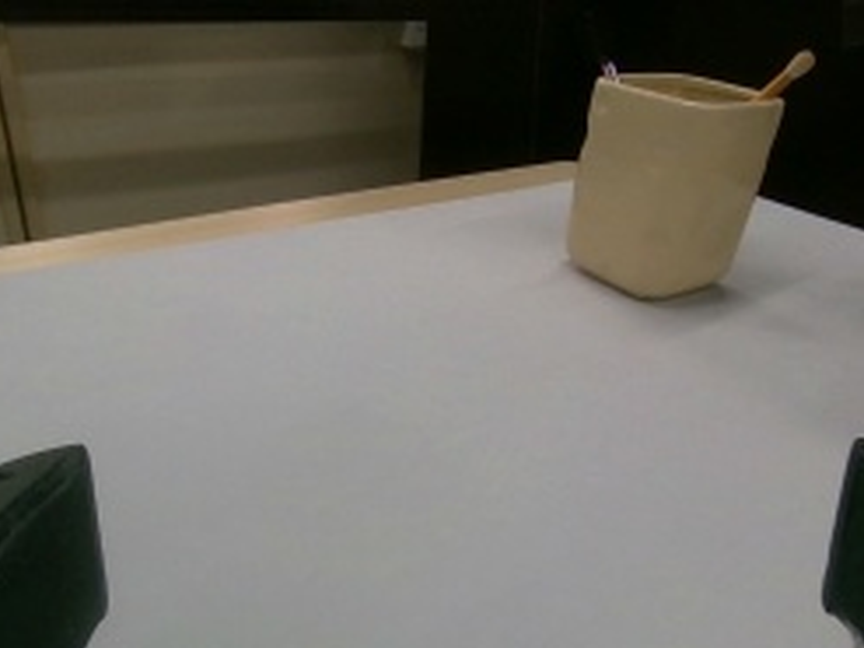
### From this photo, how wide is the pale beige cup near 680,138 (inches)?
About 3.8 inches across.

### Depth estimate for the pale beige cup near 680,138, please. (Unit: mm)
Close to 387 millimeters.

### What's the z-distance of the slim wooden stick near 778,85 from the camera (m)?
Around 0.406 meters.

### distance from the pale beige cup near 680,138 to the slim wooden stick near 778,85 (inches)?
Estimated: 2.9 inches.

